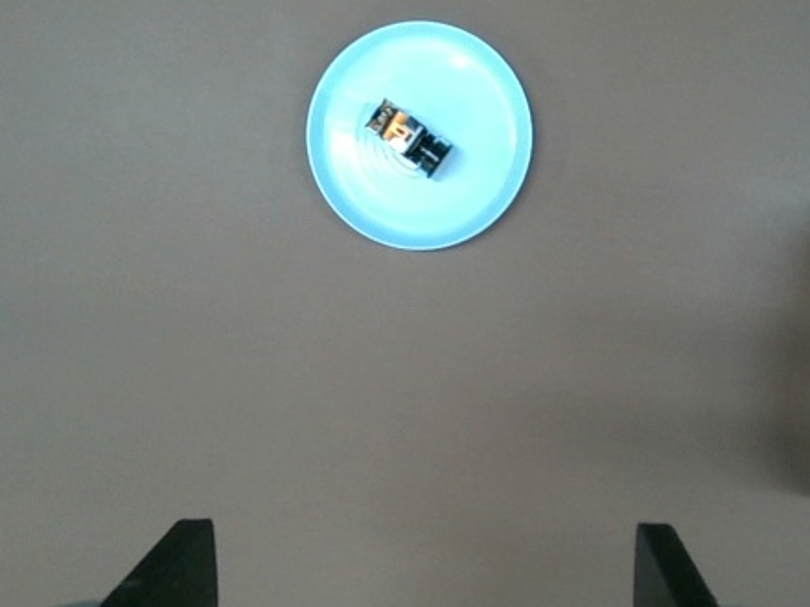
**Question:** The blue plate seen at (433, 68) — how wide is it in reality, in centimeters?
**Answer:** 18.5 cm

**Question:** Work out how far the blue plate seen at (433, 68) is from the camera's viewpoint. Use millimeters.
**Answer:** 591 mm

